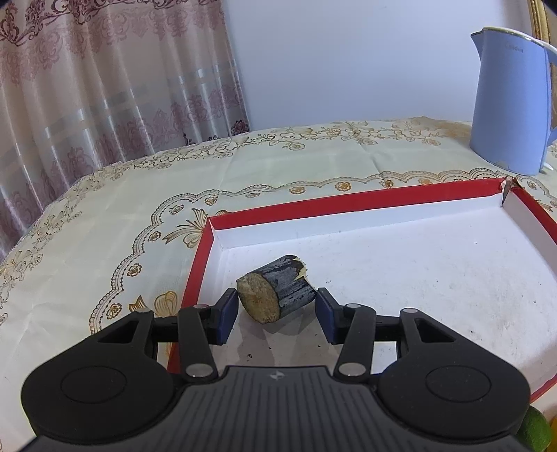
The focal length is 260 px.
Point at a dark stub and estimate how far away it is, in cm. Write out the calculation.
Position in the image: (275, 292)
Edge pixels: (243, 306), (306, 276)
Size in the image = sqrt((306 - 243)**2 + (306 - 276)**2) = 70 px
Actual size ~ 3.8 cm
Distance from the camera = focal length * actual size / size in the image = 260 * 3.8 / 70 = 14.1 cm
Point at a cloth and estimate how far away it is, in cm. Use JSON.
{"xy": [104, 243], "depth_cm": 27.5}
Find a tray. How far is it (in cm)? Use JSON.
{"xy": [348, 203], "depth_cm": 21.1}
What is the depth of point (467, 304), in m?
0.142
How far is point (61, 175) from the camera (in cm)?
59.4
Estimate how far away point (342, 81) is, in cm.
89.8
